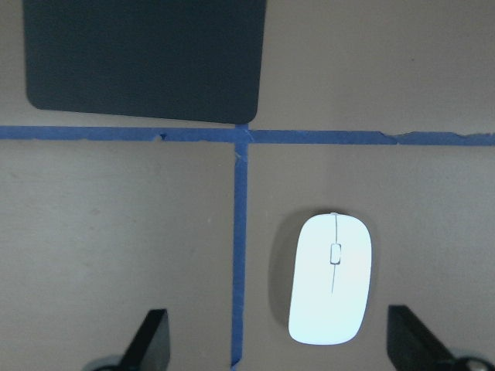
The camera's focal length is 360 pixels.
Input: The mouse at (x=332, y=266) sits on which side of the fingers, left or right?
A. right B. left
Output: A
